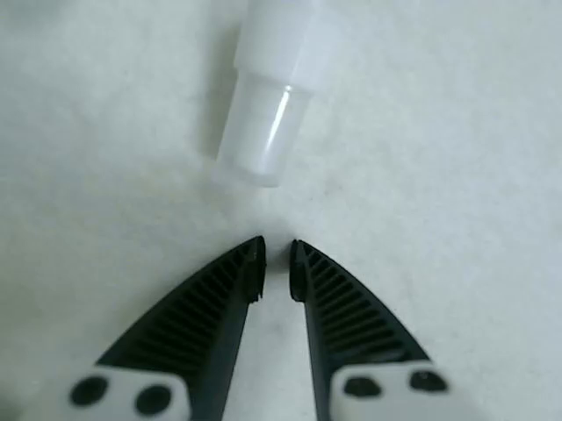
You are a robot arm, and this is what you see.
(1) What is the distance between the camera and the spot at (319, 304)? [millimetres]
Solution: 103 millimetres
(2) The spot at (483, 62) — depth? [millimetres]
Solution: 142 millimetres
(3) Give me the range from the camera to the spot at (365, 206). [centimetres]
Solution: 14.9 centimetres
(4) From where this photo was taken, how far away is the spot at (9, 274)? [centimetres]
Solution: 12.9 centimetres
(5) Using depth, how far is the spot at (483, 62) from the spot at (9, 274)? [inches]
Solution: 7.0 inches
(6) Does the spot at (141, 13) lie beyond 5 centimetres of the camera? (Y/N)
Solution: Y
